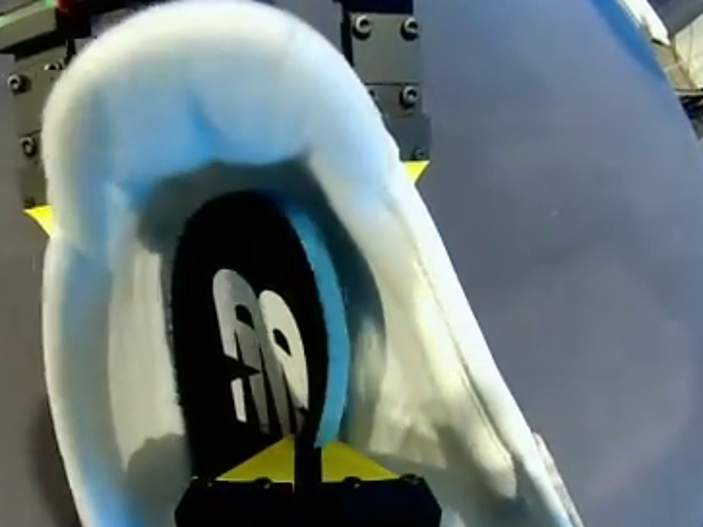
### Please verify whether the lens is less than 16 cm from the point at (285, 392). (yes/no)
yes

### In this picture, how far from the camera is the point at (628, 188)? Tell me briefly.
Estimated at 21.6 cm.

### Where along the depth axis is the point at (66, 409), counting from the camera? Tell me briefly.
About 6.0 cm from the camera.

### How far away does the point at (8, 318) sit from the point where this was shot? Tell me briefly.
Somewhere near 12.2 cm.

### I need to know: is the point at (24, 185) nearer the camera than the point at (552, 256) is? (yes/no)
yes

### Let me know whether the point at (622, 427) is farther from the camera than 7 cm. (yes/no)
yes

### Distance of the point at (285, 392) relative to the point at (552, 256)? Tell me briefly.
Around 14.7 cm.

